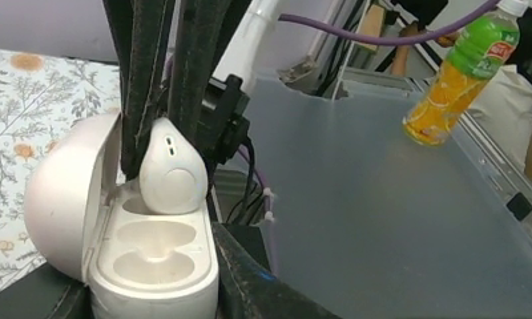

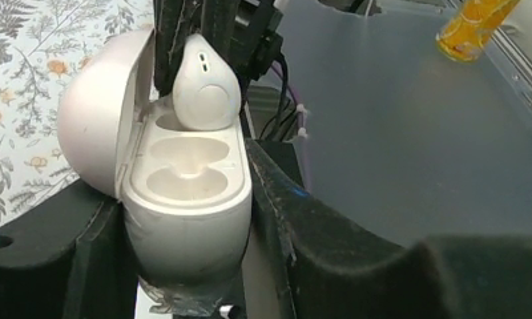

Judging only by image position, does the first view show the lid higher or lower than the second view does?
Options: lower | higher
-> lower
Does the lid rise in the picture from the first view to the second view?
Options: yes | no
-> yes
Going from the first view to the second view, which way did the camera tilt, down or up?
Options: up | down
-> down
